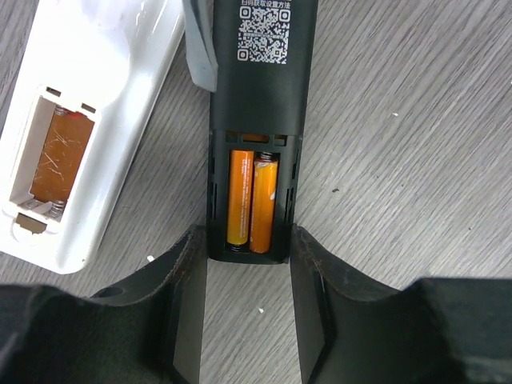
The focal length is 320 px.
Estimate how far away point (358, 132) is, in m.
0.141
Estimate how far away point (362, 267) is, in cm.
15.9
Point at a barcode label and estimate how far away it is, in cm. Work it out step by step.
Location: (264, 31)
Edge pixels: (239, 29), (288, 32)
Span in pixels = sqrt((288 - 239)**2 + (32 - 29)**2) = 49 px
True span ~ 1.8 cm
Depth = focal length * true span / span in pixels = 320 * 1.8 / 49 = 11.8 cm
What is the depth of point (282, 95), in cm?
12.2
